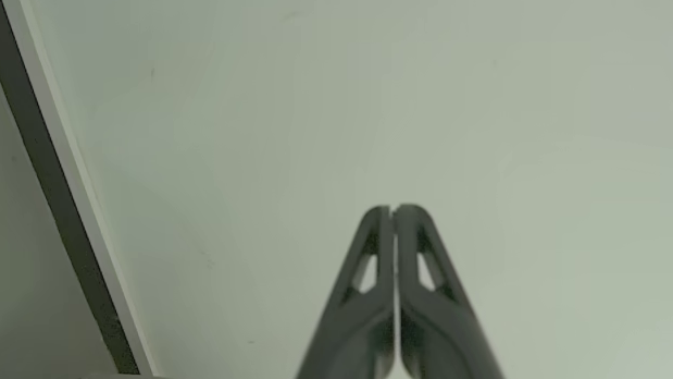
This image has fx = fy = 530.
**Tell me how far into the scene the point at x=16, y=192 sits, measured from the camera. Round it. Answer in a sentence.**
The point at x=16, y=192 has a depth from the camera of 73 cm.

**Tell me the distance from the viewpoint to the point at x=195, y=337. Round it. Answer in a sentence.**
Relative to the camera, the point at x=195, y=337 sits at a depth of 93 cm.

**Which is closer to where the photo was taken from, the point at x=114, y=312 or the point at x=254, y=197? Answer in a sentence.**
Between the point at x=114, y=312 and the point at x=254, y=197, the lens is nearest to the point at x=254, y=197.

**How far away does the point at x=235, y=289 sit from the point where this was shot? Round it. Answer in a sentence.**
The point at x=235, y=289 appears at a camera distance of 86 cm.

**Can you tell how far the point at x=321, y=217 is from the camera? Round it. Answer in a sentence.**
The point at x=321, y=217 appears at a camera distance of 76 cm.

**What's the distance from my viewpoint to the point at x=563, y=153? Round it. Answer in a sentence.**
From where the picture was taken, the point at x=563, y=153 is about 66 cm away.

